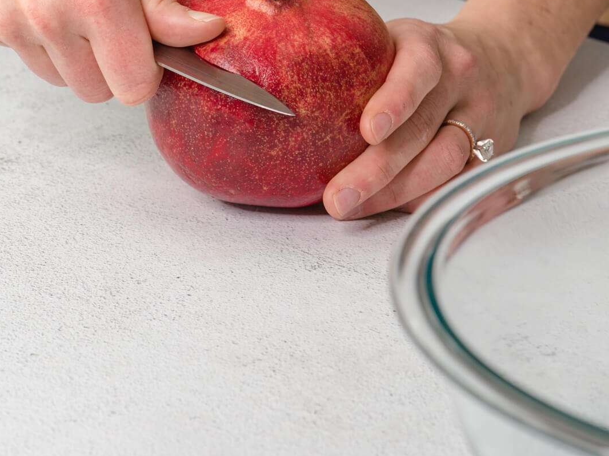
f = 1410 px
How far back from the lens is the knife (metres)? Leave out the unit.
0.559
